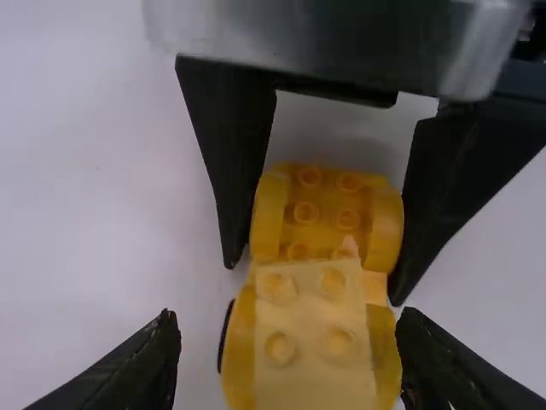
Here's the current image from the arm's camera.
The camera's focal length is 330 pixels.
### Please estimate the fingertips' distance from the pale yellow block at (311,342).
0.4 in

